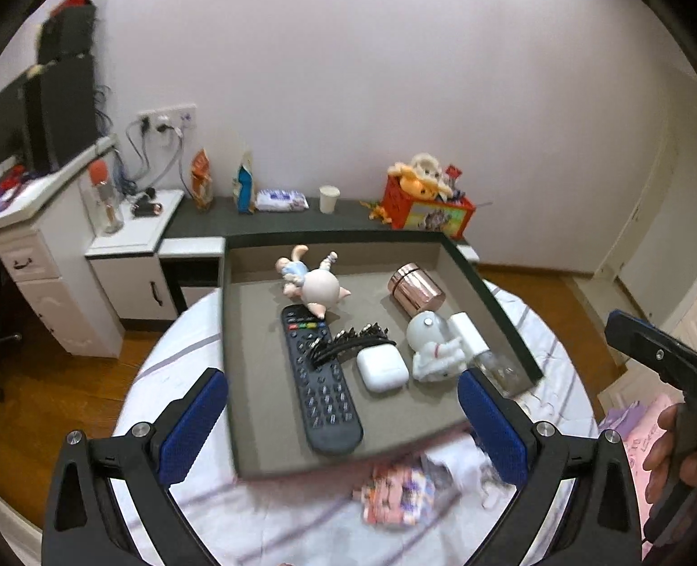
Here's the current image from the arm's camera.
(1) Tell me the distance between point column 197, row 269 and the black remote located at column 319, row 376. Answer in centimetres.
Solution: Around 75.8 centimeters, point to point.
(2) The astronaut figurine located at column 430, row 349 — depth (centimetres)?
Solution: It's 23.9 centimeters away.
(3) Compare the depth of the copper tin located at column 414, row 289 and the white power adapter located at column 382, row 367; which is closer to the camera?
Solution: the white power adapter
(4) Which is at less depth: the shallow dark-rimmed tray located at column 471, row 286 or the black hair clip located at column 347, row 343?
Solution: The black hair clip is closest.
(5) Which one is closer to the lens, the black remote located at column 319, row 376 or the pig doll located at column 313, row 284, in this image?
Solution: That would be the black remote.
(6) Estimate the camera's range to point column 249, row 453. Answer in centimetres.
Solution: Approximately 17.7 centimeters.
(7) Work out how far point column 365, row 434 is from the camera's viewpoint. Answer in centimetres.
Solution: I'd estimate 20.8 centimeters.
(8) Estimate the distance from the camera to point column 373, row 122. Answer in centimetres.
Solution: It's 93.5 centimeters away.
